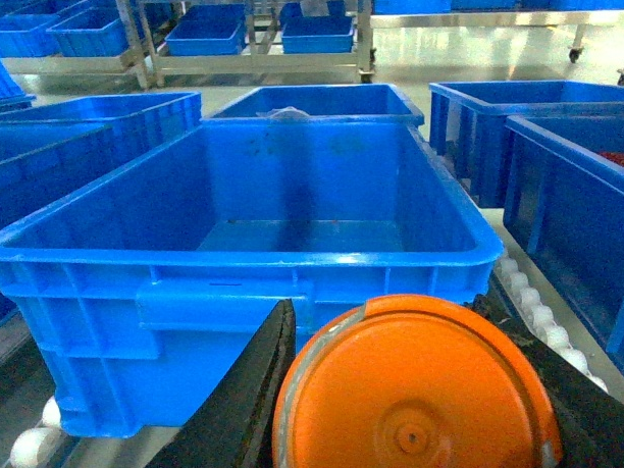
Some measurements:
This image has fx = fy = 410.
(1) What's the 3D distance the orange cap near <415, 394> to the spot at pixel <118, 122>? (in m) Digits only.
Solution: 0.747
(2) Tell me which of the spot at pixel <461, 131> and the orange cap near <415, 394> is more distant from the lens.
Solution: spot at pixel <461, 131>
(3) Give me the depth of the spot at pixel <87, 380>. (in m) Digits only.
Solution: 0.290
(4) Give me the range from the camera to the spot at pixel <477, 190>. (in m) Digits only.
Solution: 0.702
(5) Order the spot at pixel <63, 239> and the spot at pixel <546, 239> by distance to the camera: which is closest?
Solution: spot at pixel <63, 239>
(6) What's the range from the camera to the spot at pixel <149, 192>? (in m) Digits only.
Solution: 0.450
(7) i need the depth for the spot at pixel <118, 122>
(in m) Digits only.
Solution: 0.694
